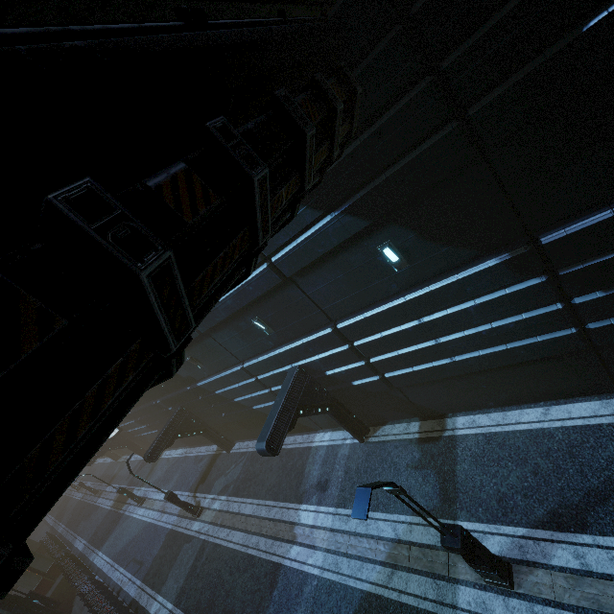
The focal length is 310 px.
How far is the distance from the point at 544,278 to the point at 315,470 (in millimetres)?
12724

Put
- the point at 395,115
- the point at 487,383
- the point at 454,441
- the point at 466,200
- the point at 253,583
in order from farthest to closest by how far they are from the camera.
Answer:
the point at 253,583, the point at 454,441, the point at 487,383, the point at 466,200, the point at 395,115

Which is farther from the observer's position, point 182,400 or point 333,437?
point 182,400

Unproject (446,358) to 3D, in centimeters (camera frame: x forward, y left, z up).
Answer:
(995, -453, -166)

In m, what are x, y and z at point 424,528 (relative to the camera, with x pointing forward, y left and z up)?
(9.87, -3.78, -7.11)

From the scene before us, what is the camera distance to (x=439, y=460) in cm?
1106

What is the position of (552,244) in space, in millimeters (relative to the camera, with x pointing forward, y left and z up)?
(6574, -5249, 1346)

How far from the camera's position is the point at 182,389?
19.2 m

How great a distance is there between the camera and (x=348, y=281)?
30.6ft

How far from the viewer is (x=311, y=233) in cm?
837

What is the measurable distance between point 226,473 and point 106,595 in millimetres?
8857

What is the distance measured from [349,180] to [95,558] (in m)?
34.8

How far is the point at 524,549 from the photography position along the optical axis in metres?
7.92

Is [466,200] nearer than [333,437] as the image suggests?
Yes

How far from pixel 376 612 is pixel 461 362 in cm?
793

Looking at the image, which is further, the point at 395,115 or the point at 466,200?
the point at 466,200

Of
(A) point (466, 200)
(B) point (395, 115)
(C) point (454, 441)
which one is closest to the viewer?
(B) point (395, 115)

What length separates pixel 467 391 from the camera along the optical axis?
1085cm

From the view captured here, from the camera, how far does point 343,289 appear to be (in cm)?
958

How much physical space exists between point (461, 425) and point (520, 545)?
3.84 meters

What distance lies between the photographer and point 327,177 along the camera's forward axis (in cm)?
719

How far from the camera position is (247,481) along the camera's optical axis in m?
18.1

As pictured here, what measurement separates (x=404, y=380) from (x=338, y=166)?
7806 millimetres
